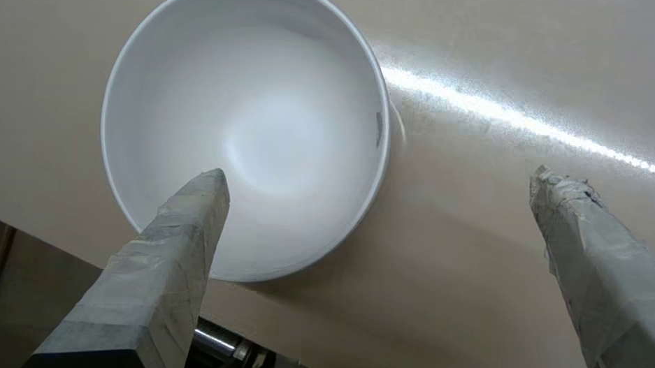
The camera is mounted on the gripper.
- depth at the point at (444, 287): 0.219 m
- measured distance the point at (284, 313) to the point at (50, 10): 0.217 m
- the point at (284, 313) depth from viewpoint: 0.236 m
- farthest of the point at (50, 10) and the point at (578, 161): The point at (50, 10)
